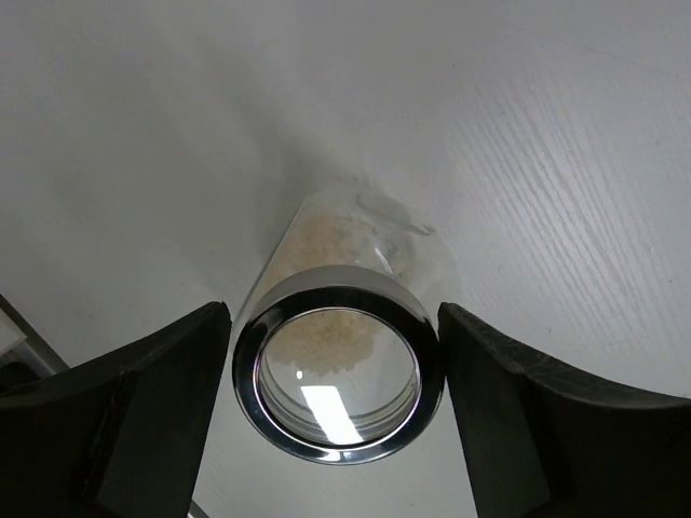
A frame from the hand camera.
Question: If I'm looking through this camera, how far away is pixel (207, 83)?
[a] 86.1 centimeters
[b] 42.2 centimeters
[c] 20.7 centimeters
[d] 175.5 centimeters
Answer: c

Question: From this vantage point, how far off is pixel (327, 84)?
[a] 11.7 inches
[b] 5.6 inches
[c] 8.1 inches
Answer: c

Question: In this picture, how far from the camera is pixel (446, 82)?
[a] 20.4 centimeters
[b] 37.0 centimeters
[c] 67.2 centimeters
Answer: a

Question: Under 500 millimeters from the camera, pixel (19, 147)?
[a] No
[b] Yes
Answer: b

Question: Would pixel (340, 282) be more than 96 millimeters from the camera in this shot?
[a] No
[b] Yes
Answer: b

